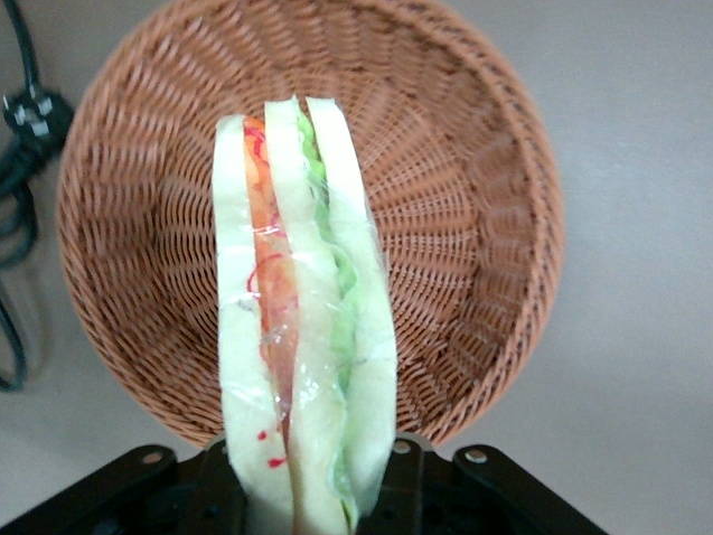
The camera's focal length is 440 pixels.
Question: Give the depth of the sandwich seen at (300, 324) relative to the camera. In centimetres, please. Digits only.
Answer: 10

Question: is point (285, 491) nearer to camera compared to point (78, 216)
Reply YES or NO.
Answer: YES.

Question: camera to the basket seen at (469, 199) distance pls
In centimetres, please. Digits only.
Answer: 28

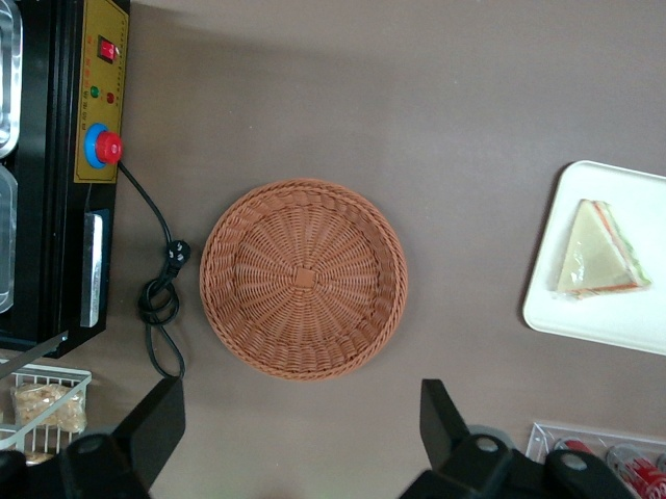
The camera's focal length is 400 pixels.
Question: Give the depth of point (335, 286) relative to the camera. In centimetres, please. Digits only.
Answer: 61

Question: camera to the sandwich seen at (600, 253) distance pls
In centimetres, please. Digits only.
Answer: 61

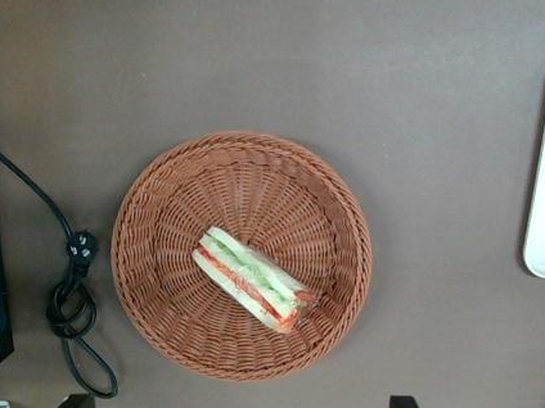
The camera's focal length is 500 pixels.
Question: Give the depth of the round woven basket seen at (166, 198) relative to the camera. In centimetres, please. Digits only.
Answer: 58

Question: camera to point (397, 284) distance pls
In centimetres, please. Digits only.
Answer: 61

